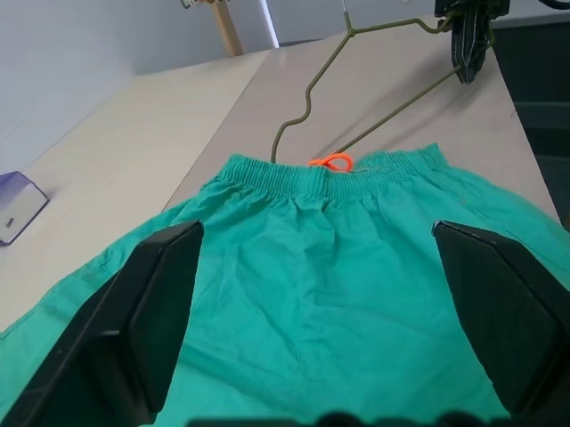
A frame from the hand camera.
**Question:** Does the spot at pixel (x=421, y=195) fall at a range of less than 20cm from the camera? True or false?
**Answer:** False.

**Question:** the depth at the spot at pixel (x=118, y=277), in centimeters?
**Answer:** 6.9cm or so.

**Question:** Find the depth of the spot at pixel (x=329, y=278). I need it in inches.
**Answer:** Around 10.2in.

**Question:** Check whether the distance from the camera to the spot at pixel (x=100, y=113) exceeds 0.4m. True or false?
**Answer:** True.

